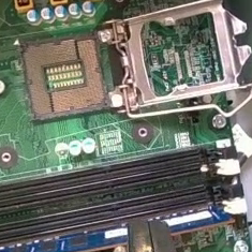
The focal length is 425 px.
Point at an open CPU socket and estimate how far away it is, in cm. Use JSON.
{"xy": [63, 71], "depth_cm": 23.1}
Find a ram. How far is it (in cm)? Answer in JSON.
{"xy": [86, 244], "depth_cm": 20.9}
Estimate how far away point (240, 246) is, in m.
0.24
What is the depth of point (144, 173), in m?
0.23
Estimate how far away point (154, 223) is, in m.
0.16
